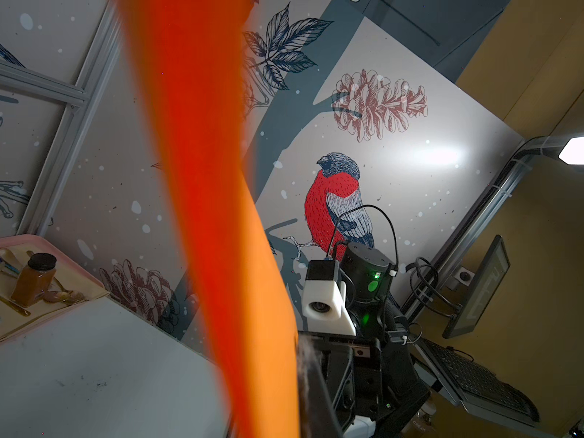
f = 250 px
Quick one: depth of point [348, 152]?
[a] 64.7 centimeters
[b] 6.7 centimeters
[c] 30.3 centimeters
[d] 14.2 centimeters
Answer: a
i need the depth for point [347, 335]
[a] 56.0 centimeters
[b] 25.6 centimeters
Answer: b
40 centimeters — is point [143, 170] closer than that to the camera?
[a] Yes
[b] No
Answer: b
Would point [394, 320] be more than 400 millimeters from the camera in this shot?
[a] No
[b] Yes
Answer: a
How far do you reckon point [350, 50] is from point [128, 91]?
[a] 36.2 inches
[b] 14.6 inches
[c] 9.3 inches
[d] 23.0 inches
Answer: d
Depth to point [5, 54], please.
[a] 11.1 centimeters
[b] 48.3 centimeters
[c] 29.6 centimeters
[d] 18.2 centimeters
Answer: b
